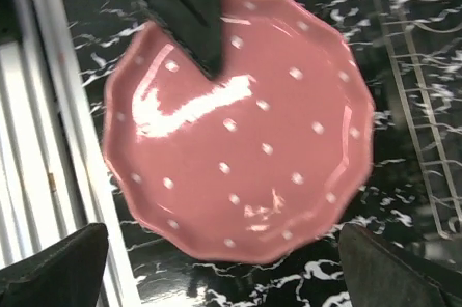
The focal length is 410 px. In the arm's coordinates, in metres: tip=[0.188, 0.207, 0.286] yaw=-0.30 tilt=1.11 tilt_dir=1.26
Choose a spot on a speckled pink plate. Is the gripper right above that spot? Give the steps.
Speckled pink plate: pixel (240, 166)
Where the gripper would land: (221, 257)
Gap right in the picture ~ 0.014 m
Gap up in the picture ~ 0.068 m
Picture right, in the arm's axes = (cos(yaw), sin(yaw)) = (cos(-0.30), sin(-0.30)) = (0.955, -0.296)
Picture up, in the arm's axes = (-sin(yaw), cos(yaw)) = (0.296, 0.955)
Move = gap right * picture right + gap up * picture up = 0.014 * (0.955, -0.296) + 0.068 * (0.296, 0.955) = (0.033, 0.061) m
Target = tip + move = (0.188, 0.207) + (0.033, 0.061) = (0.221, 0.268) m
Length of the move = sqrt(0.033**2 + 0.061**2) = 0.069 m
Lined up (within 0.02 m)? 0.069 >= 0.02, so no
